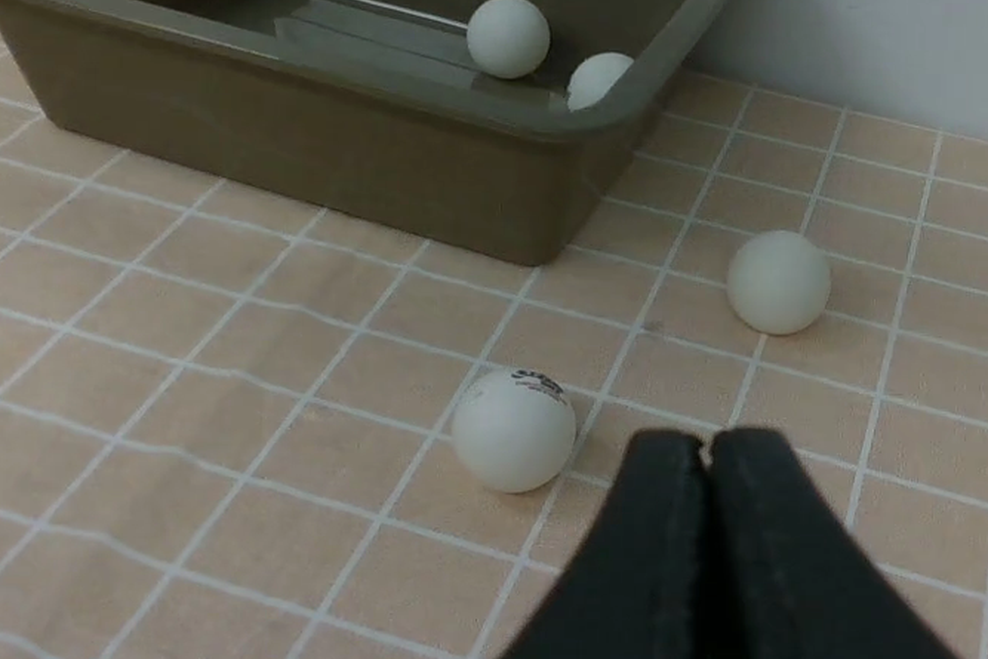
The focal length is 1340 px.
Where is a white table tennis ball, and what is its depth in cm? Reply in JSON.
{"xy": [511, 428], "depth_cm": 42.5}
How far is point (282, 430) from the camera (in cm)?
46.0
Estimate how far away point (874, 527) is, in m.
0.450
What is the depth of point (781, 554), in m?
0.091
